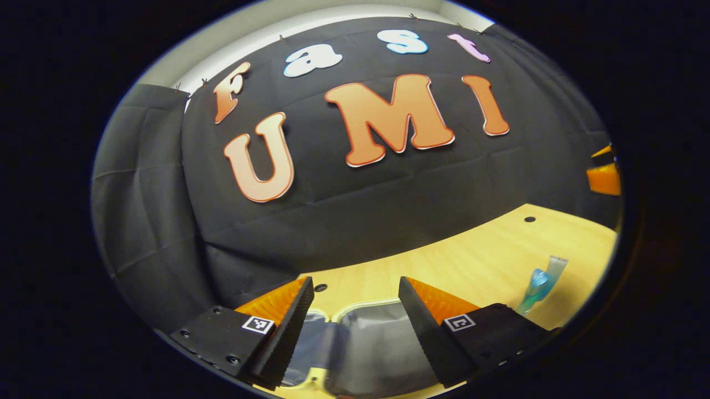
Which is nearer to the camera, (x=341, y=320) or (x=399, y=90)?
(x=341, y=320)

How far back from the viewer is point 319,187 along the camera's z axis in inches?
22.91

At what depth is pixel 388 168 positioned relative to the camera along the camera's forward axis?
1.830 feet

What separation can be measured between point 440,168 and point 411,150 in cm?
13.0

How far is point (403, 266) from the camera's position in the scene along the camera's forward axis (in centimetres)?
57.5

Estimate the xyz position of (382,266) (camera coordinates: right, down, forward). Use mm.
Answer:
(103, 272, 617)

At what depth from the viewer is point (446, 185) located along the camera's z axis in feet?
1.896

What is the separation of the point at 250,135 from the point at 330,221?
0.481 metres

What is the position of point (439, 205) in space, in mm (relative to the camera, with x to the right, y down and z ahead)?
(314, 14, 605)

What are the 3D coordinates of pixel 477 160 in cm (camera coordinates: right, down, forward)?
(46.7, -18.3, 54.4)

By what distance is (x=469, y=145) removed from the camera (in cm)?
52.6

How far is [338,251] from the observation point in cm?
67.0

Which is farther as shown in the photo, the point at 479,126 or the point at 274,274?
the point at 274,274

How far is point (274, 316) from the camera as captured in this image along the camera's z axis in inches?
2.95

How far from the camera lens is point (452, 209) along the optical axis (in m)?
0.611

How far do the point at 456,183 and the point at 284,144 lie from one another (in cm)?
63.0

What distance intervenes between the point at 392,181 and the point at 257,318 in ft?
1.831

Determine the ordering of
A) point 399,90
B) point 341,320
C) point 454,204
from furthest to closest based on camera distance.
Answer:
point 454,204, point 399,90, point 341,320

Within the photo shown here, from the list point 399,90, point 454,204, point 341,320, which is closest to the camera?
point 341,320

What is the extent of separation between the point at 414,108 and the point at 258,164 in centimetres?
58.8

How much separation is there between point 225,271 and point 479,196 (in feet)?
3.992

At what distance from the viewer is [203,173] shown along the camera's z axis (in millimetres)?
570

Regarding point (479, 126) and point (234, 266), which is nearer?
point (479, 126)
